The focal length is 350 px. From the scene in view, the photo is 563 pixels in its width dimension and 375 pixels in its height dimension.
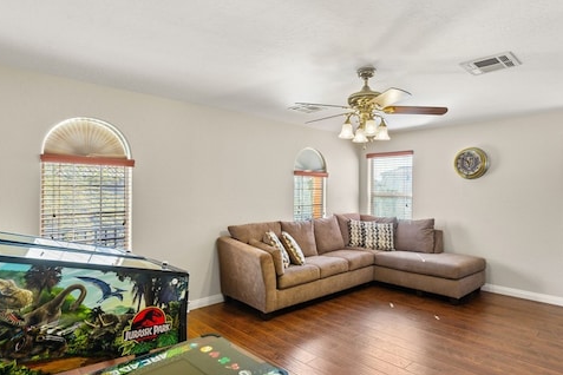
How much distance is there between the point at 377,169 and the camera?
6117 millimetres

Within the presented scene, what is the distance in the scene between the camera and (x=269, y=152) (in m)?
4.86

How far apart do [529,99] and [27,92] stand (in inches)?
190

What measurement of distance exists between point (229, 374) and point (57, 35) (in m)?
2.44

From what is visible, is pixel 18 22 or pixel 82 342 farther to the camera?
pixel 18 22

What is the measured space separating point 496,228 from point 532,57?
9.08ft

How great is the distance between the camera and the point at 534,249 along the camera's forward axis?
4.17 m

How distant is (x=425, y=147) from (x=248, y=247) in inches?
128

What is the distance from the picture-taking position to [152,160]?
3.81 m

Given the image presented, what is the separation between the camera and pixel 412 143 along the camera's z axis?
5483 mm

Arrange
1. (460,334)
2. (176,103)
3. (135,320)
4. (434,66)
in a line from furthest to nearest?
1. (176,103)
2. (460,334)
3. (434,66)
4. (135,320)

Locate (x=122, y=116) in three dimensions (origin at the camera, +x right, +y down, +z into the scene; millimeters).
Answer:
(-1598, -719, 3630)

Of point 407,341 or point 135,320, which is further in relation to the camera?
point 407,341

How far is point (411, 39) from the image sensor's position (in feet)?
7.37

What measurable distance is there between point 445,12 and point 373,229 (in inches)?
149

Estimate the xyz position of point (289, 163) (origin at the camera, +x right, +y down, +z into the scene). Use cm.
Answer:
(14, -35, 512)

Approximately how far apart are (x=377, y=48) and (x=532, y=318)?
3.33 meters

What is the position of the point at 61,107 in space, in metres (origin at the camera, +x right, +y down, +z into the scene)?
(-1.98, -0.72, 3.30)

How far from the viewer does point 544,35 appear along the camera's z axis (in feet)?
6.97

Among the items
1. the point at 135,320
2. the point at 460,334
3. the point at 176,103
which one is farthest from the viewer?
the point at 176,103

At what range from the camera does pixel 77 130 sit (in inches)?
136

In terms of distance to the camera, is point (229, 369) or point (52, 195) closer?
point (229, 369)

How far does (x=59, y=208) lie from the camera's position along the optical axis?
3338 mm
